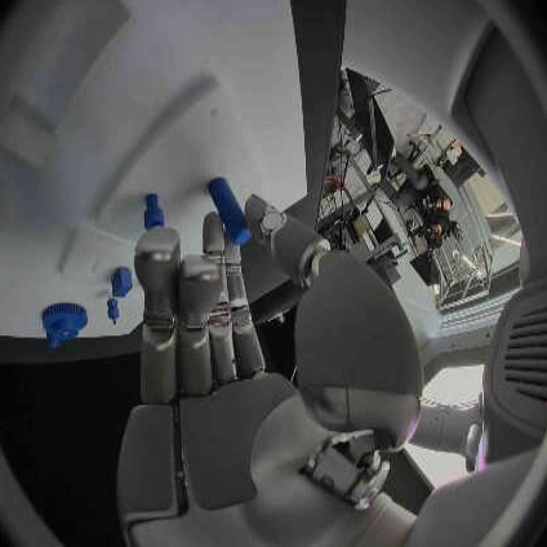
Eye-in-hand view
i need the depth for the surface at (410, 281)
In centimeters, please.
Estimated at 242.5 cm.
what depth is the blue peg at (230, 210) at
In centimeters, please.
Depth: 11.0 cm.
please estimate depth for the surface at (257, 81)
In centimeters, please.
Close to 7.9 cm.
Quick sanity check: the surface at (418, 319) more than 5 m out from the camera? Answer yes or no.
No
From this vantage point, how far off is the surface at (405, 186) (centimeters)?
Looks like 176.6 cm.
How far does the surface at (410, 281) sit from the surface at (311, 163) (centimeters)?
It comes to 323.0 cm.
